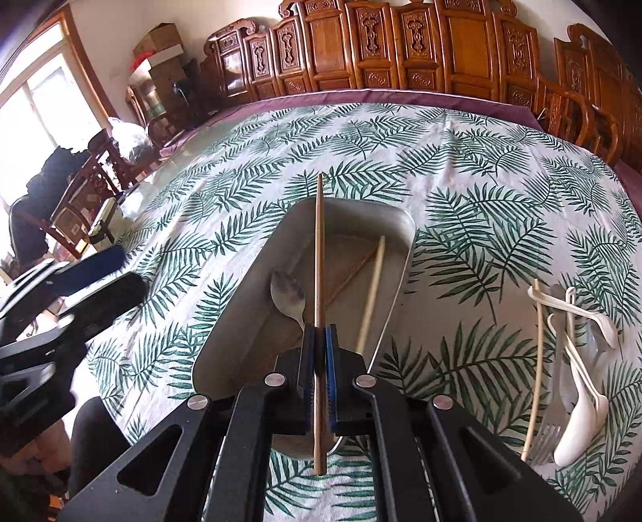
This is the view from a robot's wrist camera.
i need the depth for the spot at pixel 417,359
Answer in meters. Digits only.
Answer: 0.181
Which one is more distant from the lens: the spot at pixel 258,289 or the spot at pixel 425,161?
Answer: spot at pixel 425,161
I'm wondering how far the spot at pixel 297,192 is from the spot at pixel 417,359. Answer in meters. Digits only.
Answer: 0.272
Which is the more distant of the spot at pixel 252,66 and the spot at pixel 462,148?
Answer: spot at pixel 252,66
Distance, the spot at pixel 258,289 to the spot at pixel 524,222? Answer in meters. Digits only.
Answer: 0.318
